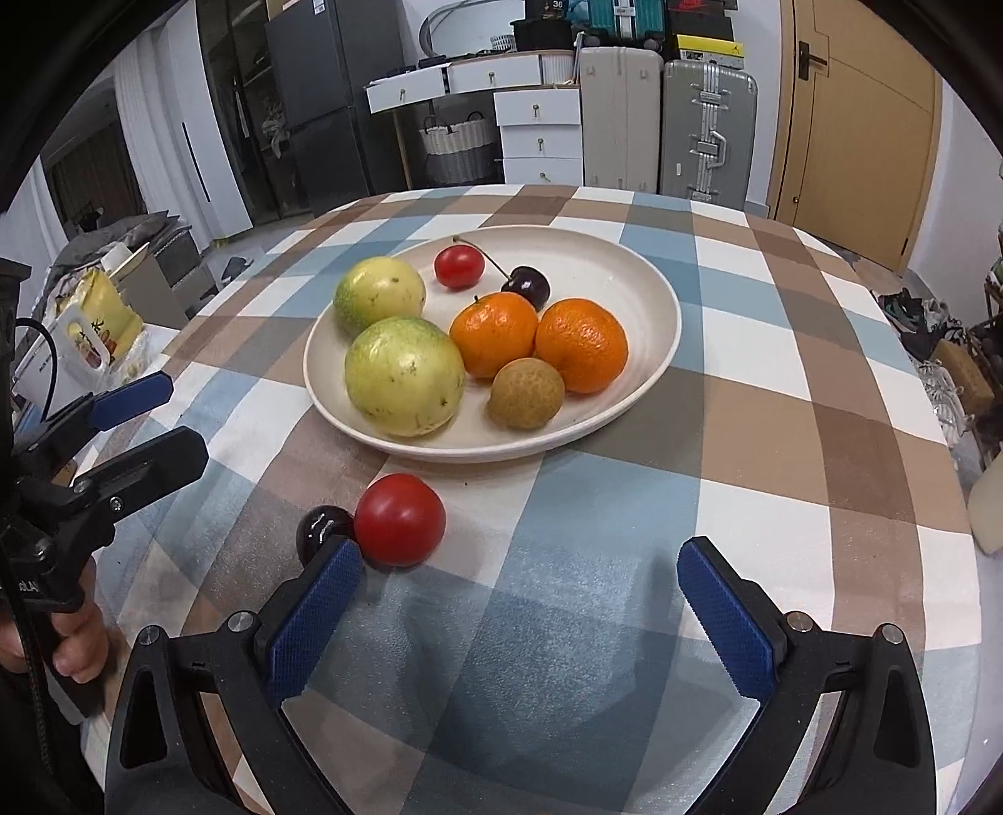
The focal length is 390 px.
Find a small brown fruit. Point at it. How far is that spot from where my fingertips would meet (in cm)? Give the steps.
Where the fingertips would meet: at (523, 539), depth: about 12.9 cm
Small brown fruit: at (527, 389), depth: about 14.5 cm
Ahead = object depth - fingertip depth = 14.5 - 12.9 = 1.6 cm
Right of the fingertips: about 0.2 cm
Down from the fingertips: about -5.3 cm
Total distance = sqrt(ahead^2 + right^2 + down^2) = sqrt(1.6^2 + 0.2^2 + (-5.3)^2) = 5.5 cm
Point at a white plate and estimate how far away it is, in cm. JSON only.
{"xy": [580, 264], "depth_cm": 23.6}
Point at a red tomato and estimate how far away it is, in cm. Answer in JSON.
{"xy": [399, 516], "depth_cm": 11.6}
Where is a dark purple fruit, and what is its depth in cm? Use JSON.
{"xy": [524, 281], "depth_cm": 19.6}
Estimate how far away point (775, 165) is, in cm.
138.9
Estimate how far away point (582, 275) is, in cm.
23.2
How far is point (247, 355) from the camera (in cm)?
24.8
